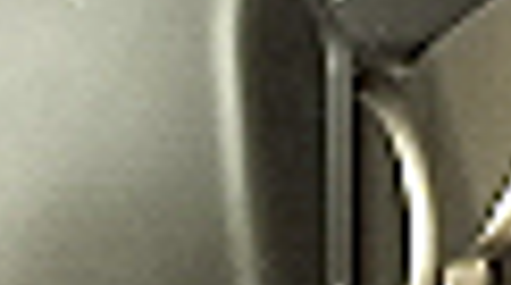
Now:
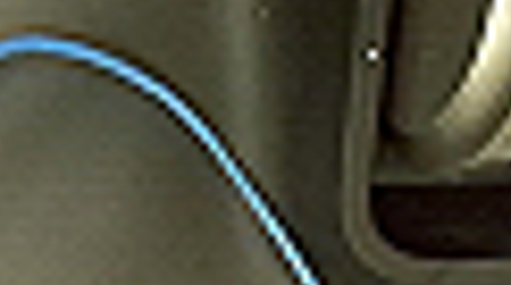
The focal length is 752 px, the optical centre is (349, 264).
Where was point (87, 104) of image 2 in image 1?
out of view
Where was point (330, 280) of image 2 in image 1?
out of view
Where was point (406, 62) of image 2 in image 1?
out of view
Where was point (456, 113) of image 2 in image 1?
out of view
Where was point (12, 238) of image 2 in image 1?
out of view
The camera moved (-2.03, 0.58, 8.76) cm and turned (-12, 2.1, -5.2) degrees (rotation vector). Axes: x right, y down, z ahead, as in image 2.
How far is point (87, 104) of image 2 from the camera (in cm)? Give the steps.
In image 1: out of view, so can't triangulate
Estimated depth ~ 23.0 cm
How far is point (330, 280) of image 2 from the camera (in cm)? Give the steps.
In image 1: out of view, so can't triangulate
Estimated depth ~ 28.2 cm
